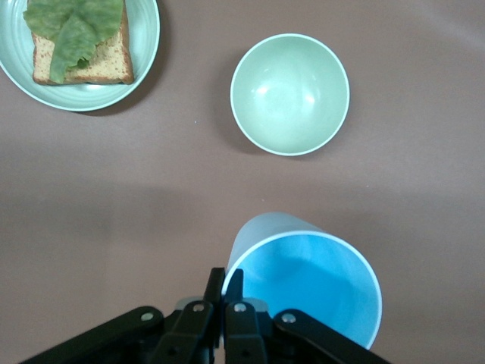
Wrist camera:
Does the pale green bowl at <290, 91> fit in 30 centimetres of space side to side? yep
